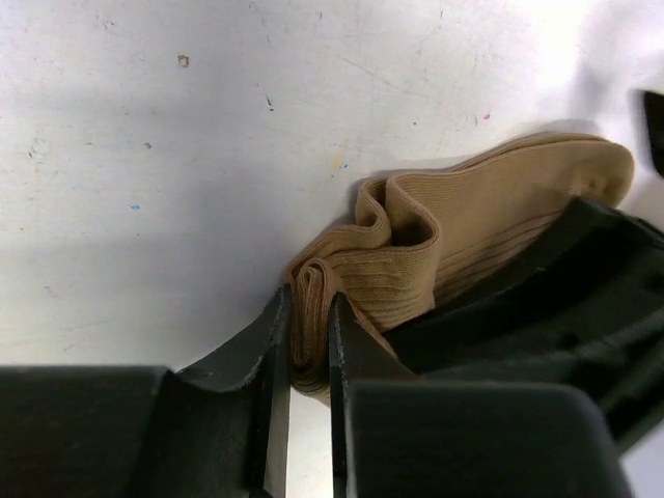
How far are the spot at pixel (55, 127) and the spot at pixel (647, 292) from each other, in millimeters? 183 mm.
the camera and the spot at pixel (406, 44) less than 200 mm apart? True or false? True.
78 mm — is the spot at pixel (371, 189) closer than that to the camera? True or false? False.
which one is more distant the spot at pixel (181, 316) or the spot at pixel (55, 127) The spot at pixel (181, 316).
